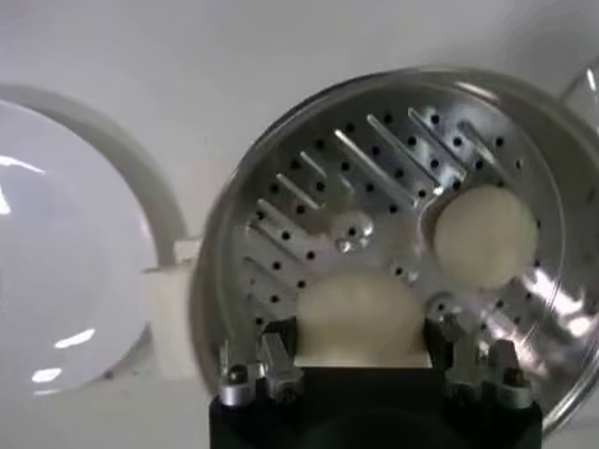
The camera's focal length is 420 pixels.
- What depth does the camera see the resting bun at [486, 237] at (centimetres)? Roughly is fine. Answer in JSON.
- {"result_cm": 28}
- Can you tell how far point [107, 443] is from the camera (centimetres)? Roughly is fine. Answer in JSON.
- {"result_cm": 54}
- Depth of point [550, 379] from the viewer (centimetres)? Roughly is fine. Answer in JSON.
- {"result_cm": 31}
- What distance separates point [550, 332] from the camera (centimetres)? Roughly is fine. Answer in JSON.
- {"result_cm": 33}
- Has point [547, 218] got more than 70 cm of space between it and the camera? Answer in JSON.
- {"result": false}
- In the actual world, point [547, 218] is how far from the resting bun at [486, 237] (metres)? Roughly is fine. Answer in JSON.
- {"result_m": 0.08}
